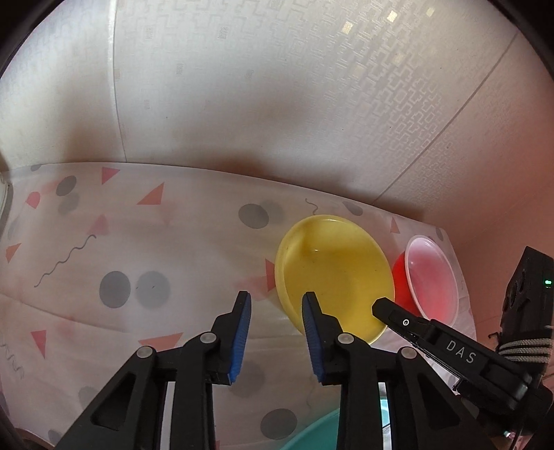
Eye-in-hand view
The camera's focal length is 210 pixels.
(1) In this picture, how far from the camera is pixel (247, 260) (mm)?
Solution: around 187 millimeters
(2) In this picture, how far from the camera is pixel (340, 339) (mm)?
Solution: around 74 millimeters
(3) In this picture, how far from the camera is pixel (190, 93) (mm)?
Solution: around 150 millimeters
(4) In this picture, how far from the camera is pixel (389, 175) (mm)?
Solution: around 290 millimeters
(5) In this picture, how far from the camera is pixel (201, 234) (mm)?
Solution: around 184 millimeters
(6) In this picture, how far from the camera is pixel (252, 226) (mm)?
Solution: around 206 millimeters
